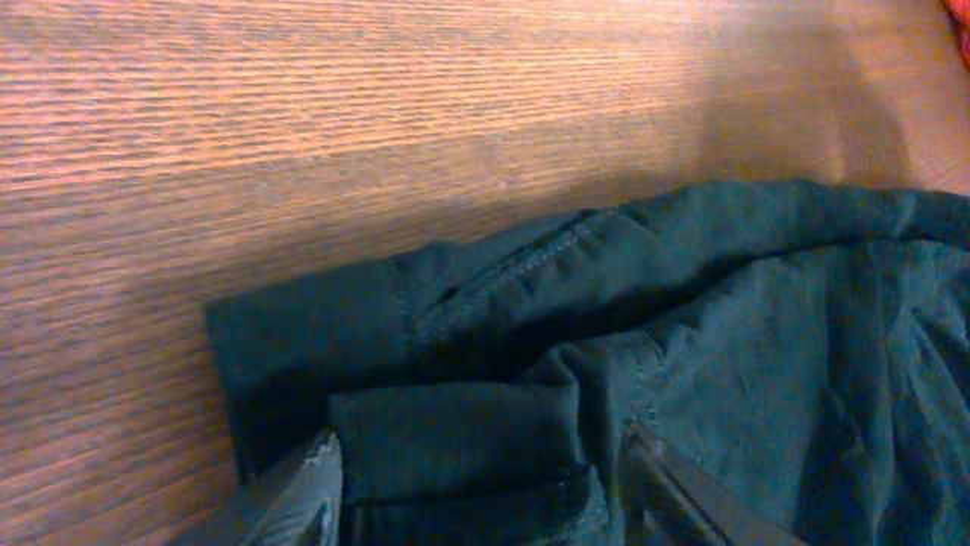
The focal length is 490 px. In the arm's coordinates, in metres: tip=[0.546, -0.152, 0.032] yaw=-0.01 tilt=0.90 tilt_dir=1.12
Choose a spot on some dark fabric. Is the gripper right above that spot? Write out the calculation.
Dark fabric: at (732, 313)
Spot straight below the gripper: (462, 448)
Error right in the picture ≈ 0.098 m
Error up in the picture ≈ 0.042 m
Picture right, in the arm's axes = (cos(yaw), sin(yaw)) = (cos(-0.01), sin(-0.01)) = (1.000, -0.010)
Picture up, in the arm's axes = (-sin(yaw), cos(yaw)) = (0.010, 1.000)
Move = error right * picture right + error up * picture up = 0.098 * (1.000, -0.010) + 0.042 * (0.010, 1.000) = (0.098, 0.041) m
New position = tip + move = (0.546, -0.152) + (0.098, 0.041) = (0.644, -0.111) m
Length of the move = sqrt(0.098^2 + 0.041^2) = 0.106 m
Lined up (within 0.02 m)? 0.106 >= 0.02, so no
